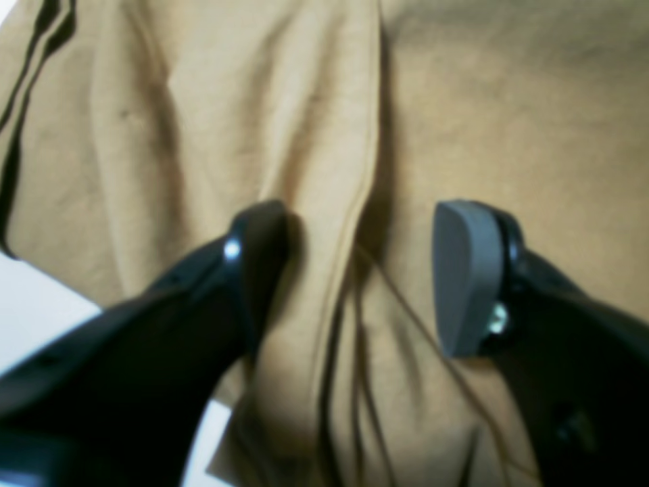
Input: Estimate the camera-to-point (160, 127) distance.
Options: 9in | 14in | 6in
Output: 6in
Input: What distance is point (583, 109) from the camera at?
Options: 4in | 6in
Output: 4in
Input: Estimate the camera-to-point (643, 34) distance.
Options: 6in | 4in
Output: 4in
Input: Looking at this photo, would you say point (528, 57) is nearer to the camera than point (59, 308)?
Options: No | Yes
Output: Yes
